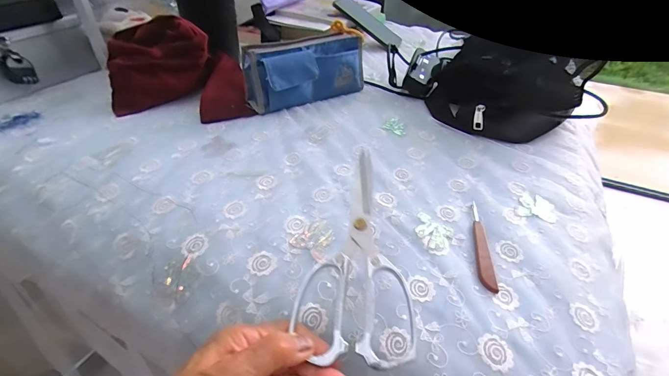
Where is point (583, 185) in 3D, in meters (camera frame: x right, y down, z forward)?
(0.312, -0.003, 0.398)

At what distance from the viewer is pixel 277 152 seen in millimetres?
429

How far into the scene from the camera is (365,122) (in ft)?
1.616

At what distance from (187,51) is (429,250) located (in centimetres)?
43.8

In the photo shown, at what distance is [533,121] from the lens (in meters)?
0.468

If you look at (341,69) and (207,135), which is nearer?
(207,135)

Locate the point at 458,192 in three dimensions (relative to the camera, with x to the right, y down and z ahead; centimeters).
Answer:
(14.2, 0.6, 37.3)

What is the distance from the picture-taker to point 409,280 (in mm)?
284

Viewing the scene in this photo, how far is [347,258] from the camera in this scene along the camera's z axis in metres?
0.261

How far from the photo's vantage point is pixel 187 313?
0.295 metres

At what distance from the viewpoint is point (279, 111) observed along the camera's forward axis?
512 mm

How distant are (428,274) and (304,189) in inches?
6.40

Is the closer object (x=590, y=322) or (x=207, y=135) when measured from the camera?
(x=590, y=322)

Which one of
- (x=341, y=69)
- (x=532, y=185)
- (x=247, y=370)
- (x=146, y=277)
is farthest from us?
(x=341, y=69)

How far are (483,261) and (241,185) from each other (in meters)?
0.261

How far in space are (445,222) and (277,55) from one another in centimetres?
31.7

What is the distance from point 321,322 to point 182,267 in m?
0.137

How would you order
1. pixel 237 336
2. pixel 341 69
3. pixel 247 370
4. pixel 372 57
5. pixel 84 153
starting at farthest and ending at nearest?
pixel 372 57
pixel 341 69
pixel 84 153
pixel 237 336
pixel 247 370

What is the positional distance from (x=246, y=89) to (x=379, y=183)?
268mm

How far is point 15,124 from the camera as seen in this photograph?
46.8 cm

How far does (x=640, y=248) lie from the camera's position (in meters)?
1.248

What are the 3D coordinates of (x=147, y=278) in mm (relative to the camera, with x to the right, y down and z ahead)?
(-167, 81, 313)
